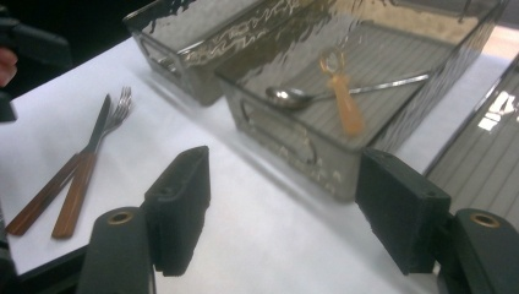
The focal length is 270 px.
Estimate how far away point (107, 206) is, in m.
0.264
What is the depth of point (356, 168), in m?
0.180
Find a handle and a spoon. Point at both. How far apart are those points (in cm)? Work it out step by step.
Handle: at (71, 210), depth ≈ 25.7 cm
Spoon: at (290, 98), depth ≈ 28.6 cm
Difference across the image ≈ 24.4 cm
Depth difference = 28.6 − 25.7 = 2.9 cm
Distance = √(difference across the image² + depth difference²) = √(24.4² + 2.9²) = 24.6 cm
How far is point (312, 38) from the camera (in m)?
0.319
